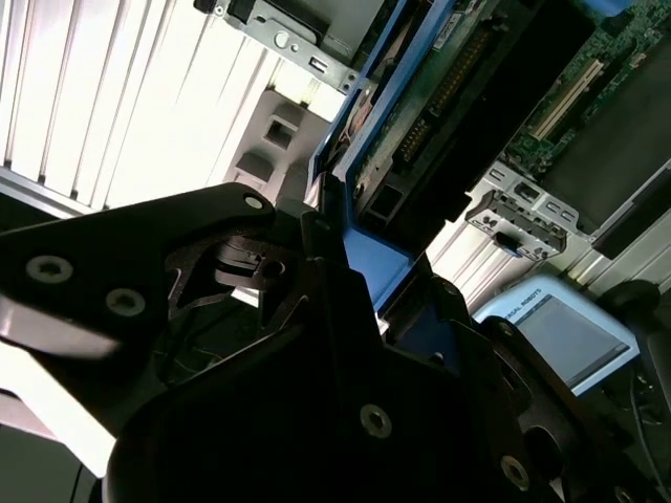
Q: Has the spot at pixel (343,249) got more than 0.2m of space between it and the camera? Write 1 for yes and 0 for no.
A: 0
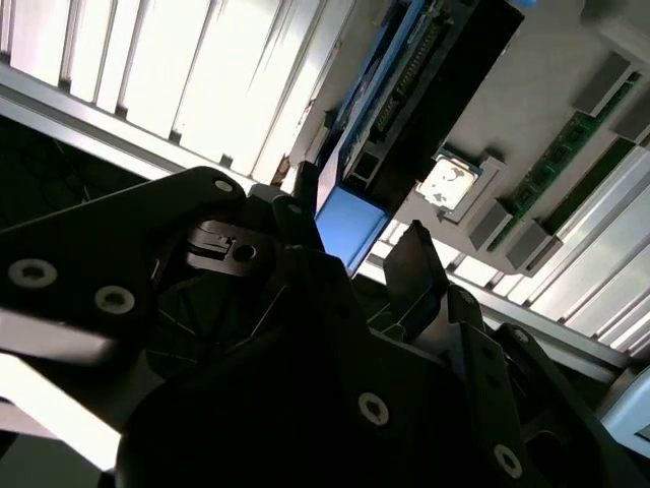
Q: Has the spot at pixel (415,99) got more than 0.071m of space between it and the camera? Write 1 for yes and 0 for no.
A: 1
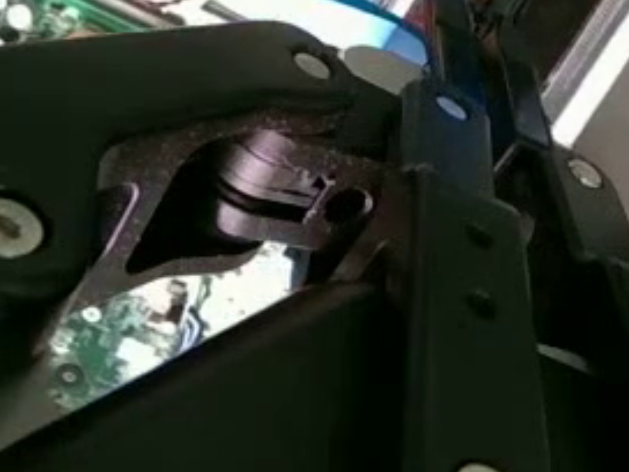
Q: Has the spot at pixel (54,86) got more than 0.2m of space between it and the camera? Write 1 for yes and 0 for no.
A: 0
